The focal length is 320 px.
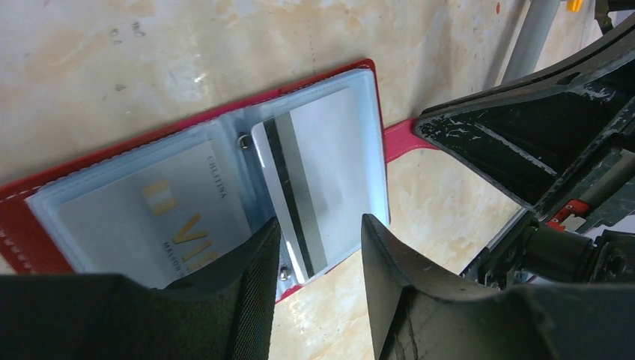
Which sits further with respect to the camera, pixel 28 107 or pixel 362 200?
pixel 362 200

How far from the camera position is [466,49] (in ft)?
0.73

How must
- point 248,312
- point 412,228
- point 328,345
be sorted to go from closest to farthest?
point 248,312 < point 328,345 < point 412,228

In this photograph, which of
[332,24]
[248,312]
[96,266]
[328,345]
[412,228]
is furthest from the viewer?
[412,228]

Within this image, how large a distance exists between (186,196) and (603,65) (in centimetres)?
16.9

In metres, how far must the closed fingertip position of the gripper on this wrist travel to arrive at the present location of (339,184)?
0.02

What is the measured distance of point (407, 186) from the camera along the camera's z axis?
221mm

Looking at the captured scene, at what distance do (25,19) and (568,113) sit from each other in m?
0.20

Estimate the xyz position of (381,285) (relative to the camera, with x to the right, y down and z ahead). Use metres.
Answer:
(0.016, 0.029, 0.090)

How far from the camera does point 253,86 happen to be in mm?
132

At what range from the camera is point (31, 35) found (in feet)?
0.29

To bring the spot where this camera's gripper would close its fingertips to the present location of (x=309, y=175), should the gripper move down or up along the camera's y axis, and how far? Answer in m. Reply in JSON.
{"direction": "up", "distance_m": 0.021}

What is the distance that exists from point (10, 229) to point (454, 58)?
237 millimetres

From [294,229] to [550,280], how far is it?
351 millimetres

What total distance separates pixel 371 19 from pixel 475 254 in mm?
268

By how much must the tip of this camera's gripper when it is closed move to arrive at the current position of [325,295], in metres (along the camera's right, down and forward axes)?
(0.002, 0.051, 0.048)

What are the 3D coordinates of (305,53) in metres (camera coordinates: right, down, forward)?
(-0.008, -0.056, 0.143)

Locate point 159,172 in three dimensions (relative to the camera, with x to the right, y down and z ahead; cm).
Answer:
(-5.4, -0.3, 10.7)

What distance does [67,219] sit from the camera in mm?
95

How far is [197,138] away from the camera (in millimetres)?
113

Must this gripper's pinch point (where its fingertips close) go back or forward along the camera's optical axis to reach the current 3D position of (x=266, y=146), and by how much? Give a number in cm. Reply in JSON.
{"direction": "back", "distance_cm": 1.8}

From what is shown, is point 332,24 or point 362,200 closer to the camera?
point 332,24

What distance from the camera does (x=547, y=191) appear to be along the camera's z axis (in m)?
0.16

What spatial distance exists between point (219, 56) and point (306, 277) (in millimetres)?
110

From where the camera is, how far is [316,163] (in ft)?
0.49

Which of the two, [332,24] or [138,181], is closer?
[138,181]

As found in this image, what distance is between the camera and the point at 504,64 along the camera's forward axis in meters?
0.26
